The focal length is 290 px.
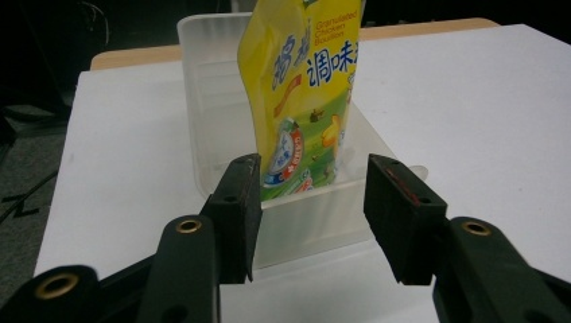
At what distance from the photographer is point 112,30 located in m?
1.55

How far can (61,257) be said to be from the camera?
0.20 meters

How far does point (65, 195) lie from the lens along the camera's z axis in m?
0.24

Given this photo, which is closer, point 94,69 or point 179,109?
point 179,109

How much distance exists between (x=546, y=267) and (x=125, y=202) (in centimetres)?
33.5

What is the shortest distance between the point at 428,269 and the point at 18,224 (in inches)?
48.27

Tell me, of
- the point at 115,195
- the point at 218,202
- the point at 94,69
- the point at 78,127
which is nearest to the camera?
the point at 218,202

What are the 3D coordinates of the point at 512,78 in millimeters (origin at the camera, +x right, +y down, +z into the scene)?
(334, -121, 423)

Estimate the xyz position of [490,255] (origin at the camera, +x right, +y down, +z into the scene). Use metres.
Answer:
(0.042, 0.019, 0.059)

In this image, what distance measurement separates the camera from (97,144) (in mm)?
283

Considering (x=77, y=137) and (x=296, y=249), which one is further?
(x=77, y=137)

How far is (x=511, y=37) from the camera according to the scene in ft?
1.75

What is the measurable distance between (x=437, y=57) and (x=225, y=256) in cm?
49.6

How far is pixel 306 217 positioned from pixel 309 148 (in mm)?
41

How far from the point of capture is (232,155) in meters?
0.27

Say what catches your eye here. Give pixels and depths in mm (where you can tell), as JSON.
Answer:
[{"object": "yellow pouch", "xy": [300, 94], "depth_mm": 155}, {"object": "clear plastic bin", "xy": [303, 222]}]

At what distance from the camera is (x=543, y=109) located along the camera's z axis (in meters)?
0.37

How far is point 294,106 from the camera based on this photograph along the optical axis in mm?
158
